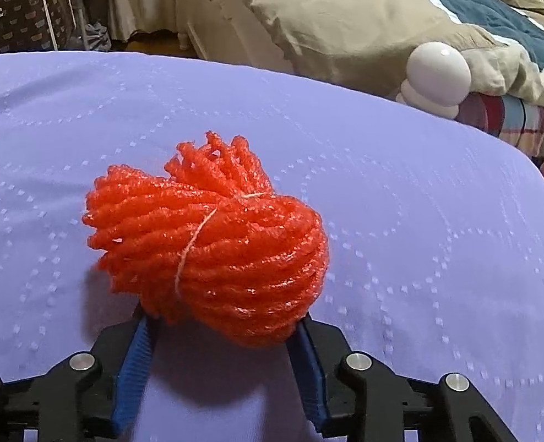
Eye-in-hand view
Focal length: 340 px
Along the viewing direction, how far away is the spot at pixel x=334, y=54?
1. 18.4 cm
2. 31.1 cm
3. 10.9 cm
2.
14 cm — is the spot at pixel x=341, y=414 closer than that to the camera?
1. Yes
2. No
1.
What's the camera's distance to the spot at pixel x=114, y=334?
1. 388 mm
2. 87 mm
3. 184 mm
2.
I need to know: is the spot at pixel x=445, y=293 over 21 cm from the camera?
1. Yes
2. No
2.
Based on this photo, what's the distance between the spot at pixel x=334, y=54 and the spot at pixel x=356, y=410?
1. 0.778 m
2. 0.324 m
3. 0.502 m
2.
